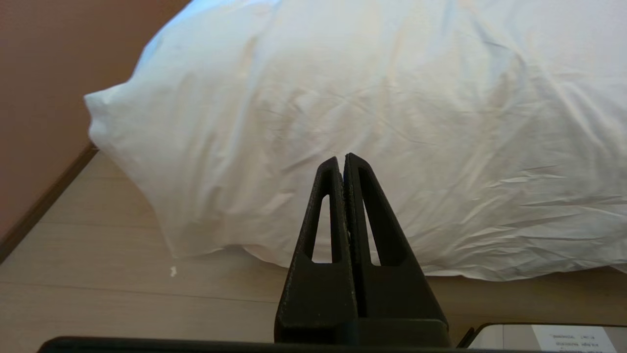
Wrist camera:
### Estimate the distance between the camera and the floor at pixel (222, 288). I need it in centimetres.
80

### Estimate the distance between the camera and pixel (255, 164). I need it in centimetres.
49

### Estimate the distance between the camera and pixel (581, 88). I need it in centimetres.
39

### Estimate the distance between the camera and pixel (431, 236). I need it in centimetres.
49

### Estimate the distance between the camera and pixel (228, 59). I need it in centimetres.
45

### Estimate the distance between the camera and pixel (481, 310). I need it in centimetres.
72

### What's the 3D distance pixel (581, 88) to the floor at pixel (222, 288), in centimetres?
80

